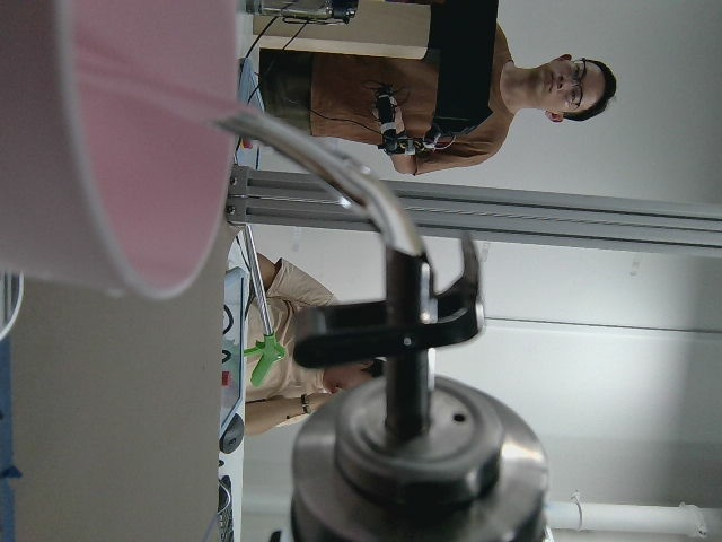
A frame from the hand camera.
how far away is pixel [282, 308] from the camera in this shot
about 178.6 centimeters
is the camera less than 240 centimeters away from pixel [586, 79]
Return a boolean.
true
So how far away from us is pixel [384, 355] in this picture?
about 17.0 centimeters
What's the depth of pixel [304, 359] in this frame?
about 17.7 centimeters
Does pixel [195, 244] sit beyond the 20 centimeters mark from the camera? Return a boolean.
false
